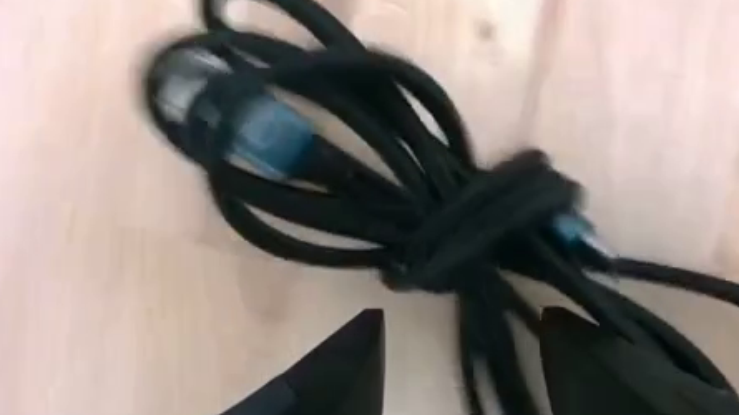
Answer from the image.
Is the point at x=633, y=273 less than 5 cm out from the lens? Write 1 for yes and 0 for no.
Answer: 0
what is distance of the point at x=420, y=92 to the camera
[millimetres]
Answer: About 107 mm
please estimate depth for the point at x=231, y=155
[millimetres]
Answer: About 111 mm
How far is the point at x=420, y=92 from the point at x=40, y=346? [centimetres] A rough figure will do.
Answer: About 11 cm
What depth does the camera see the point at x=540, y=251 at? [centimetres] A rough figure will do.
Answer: About 10 cm
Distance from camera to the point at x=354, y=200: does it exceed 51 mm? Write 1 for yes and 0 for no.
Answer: 1
